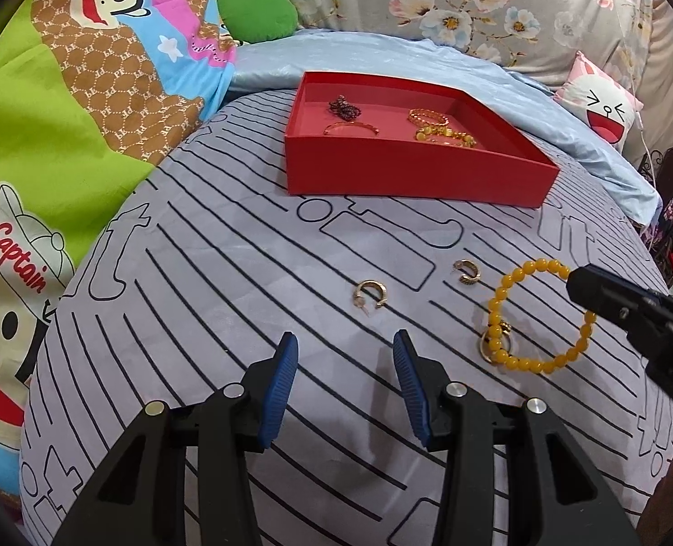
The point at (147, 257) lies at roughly 157 millimeters from the camera.
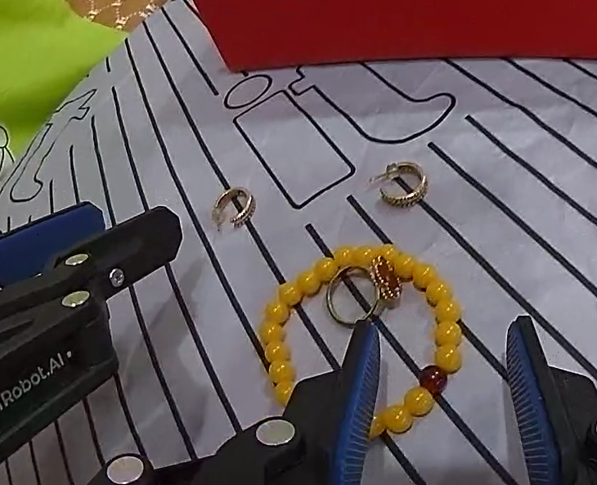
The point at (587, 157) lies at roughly 153 millimeters from the camera.
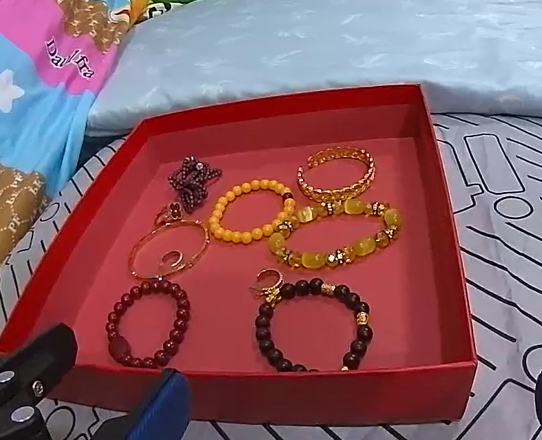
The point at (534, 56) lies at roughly 346 millimeters from the camera.
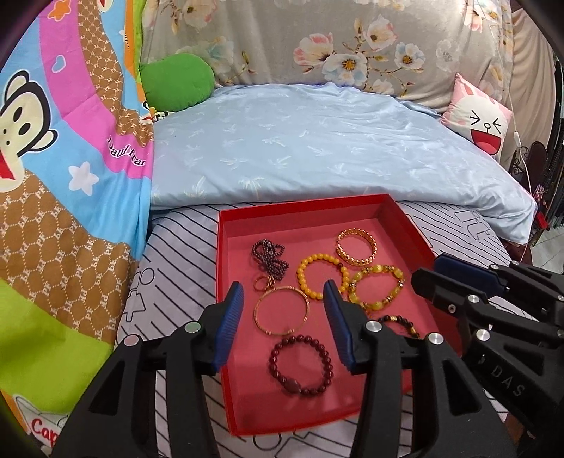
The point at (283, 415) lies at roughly 141 millimeters from the camera.
